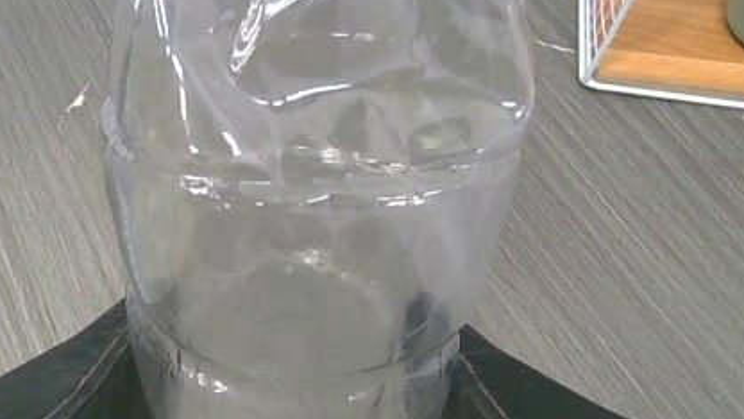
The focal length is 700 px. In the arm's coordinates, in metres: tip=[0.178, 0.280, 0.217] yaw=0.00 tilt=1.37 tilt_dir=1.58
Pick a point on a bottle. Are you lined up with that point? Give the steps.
Bottle: pixel (321, 95)
Spot straight below the gripper: (288, 304)
Gap right in the picture ≈ 0.008 m
Gap up in the picture ≈ -0.006 m (measured parallel to the ground, though from here the point appears above the landing spot)
Picture right, in the arm's axes = (cos(yaw), sin(yaw)) = (cos(0.00), sin(0.00)) = (1.000, 0.000)
Picture up, in the arm's axes = (-sin(yaw), cos(yaw)) = (0.000, 1.000)
Move = gap right × picture right + gap up × picture up = 0.008 × (1.000, 0.000) + (-0.006) × (0.000, 1.000) = (0.008, -0.006) m
Goal = tip + move = (0.178, 0.280) + (0.008, -0.006) = (0.186, 0.274) m
Length of the move = √(0.008² + (-0.006)²) = 0.010 m
Lined up (within 0.02 m)? 0.010 < 0.02, so yes
